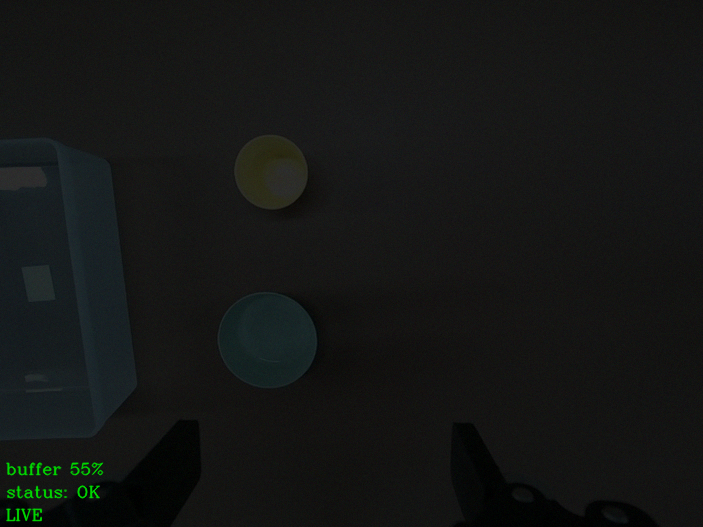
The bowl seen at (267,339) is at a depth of 22.1 inches.
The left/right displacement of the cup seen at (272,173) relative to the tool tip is 3.7 inches left.
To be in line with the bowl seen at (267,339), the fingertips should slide 4.2 inches left.
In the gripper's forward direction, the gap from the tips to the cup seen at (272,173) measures 14.8 inches.
